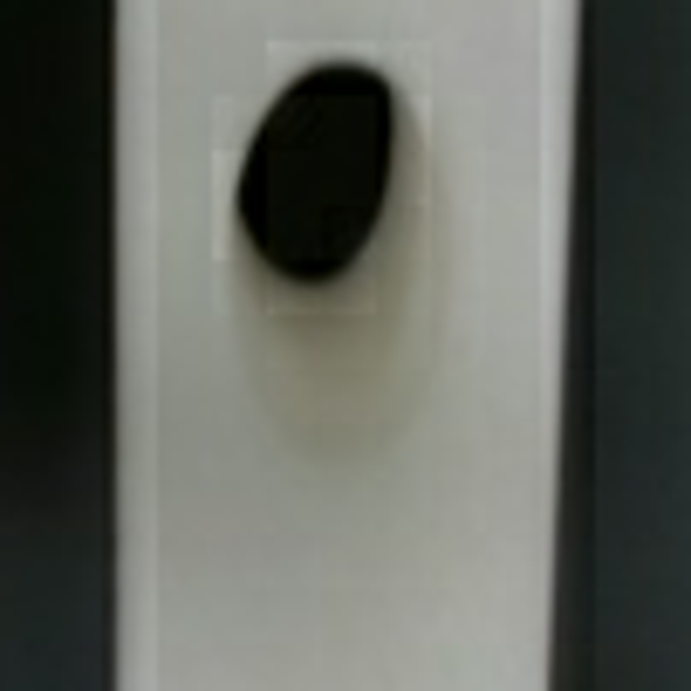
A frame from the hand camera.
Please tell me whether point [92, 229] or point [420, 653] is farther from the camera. point [92, 229]
